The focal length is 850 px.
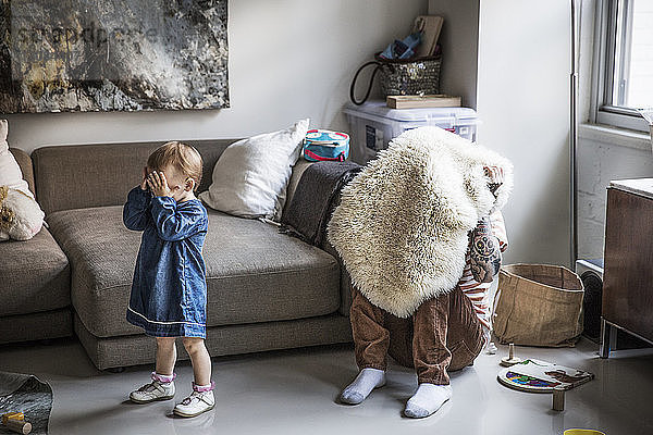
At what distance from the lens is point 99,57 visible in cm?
398

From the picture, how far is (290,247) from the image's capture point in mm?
3371

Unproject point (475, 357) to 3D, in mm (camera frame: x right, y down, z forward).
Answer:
(537, 506, 3082)

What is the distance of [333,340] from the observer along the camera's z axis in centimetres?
332

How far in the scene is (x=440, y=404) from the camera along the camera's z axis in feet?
9.21

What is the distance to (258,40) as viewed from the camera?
4.25m

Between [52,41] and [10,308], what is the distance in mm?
1359

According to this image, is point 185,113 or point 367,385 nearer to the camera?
point 367,385

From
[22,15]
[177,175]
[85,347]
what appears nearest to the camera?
[177,175]

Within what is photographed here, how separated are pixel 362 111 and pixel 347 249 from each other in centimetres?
145

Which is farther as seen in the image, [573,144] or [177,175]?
[573,144]

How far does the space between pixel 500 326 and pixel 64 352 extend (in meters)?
1.74

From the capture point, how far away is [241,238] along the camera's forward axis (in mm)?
3420

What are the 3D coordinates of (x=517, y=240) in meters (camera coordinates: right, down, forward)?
(0.95, 0.12, 4.24)

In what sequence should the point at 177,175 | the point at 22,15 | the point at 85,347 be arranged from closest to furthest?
the point at 177,175 < the point at 85,347 < the point at 22,15

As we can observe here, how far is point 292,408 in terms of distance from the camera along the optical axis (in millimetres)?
2816

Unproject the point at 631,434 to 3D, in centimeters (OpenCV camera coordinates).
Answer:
(94, 67, 263)

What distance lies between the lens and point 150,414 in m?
2.76

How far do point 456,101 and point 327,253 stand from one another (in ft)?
4.02

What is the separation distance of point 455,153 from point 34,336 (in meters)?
1.75

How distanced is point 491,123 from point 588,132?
46 cm

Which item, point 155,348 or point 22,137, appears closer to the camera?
point 155,348

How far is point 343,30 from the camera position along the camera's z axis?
437 centimetres
